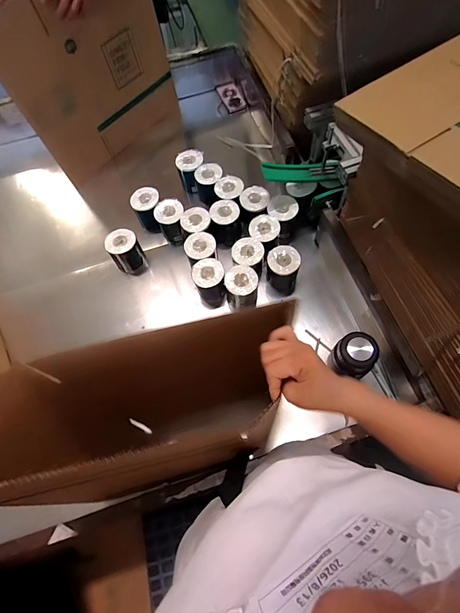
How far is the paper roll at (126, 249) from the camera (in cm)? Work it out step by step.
Edges: (115, 229), (137, 275)
Real size ~ 16.2 cm
Size in pixels = sqrt((137 - 115)**2 + (275 - 229)**2) = 51 px
Focal length ~ 340 px
Depth = focal length * real size / size in pixels = 340 * 16.2 / 51 = 108.0 cm
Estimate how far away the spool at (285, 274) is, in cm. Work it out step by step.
Edges: (283, 245), (283, 296)
Real size ~ 15.5 cm
Size in pixels = 296 - 245 = 51 px
Depth = focal length * real size / size in pixels = 340 * 15.5 / 51 = 103.3 cm
